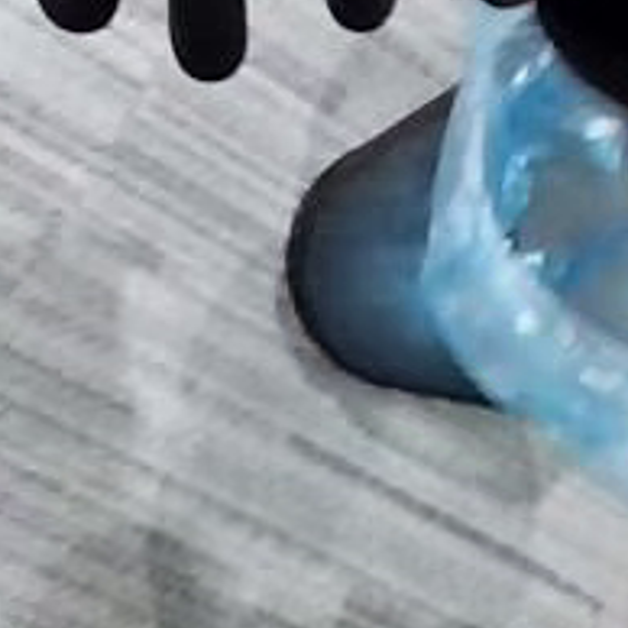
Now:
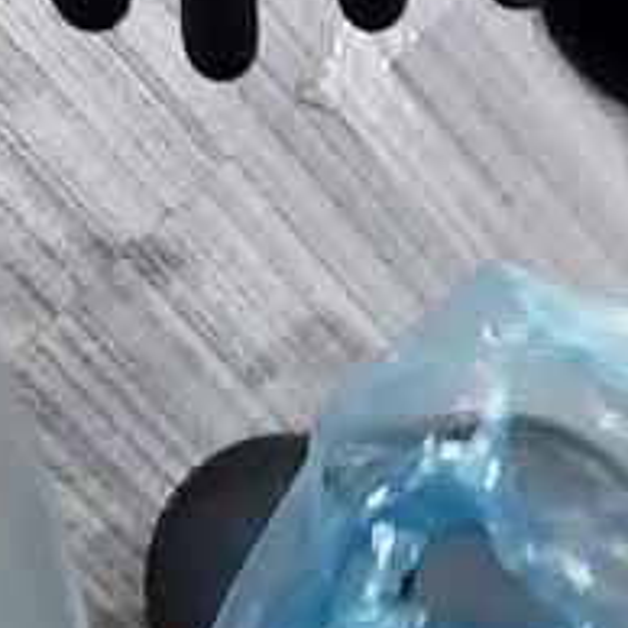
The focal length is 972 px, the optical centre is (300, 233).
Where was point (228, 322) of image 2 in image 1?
[292, 63]
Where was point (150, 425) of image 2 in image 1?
[254, 169]
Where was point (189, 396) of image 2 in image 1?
[279, 136]
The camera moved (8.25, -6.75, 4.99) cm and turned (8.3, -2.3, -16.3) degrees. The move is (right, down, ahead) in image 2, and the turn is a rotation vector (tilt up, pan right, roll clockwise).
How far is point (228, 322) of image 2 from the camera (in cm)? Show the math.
In image 1: (292, 63)
Lens distortion: small
Without the rotation = (292, 63) rotated by (-8.3, 2.3, 16.3) degrees = (358, 214)
Parallax in x = 358 - 228 = 130 px
Pixels from centre = 358 - 300 = 58 px
Depth = (focal length · move right - pixels from centre · move ahead) / parallax = (972 · 8.25 - 58 · 4.99) / 130 = (8019 - 289.42) / 130 = 7729.58 / 130 = 59.5 cm
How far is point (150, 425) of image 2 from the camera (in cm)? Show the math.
In image 1: (254, 169)
Lens distortion: small
Without the rotation = (254, 169) rotated by (-8.3, 2.3, 16.3) degrees = (292, 303)
Parallax in x = 292 - 150 = 142 px
Pixels from centre = 292 - 300 = -8 px
Depth = (focal length · move right - pixels from centre · move ahead) / parallax = (972 · 8.25 - (-8) · 4.99) / 142 = (8019 - (-39.92)) / 142 = 8058.92 / 142 = 56.8 cm
